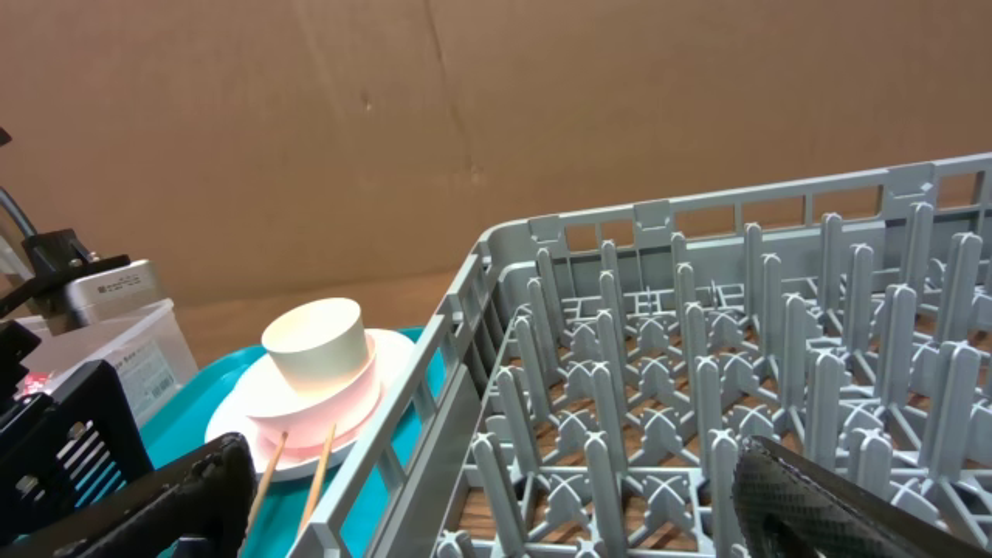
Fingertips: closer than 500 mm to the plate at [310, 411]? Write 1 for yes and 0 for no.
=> 1
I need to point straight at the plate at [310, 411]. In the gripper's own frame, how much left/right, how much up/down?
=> left by 132 mm, down by 168 mm
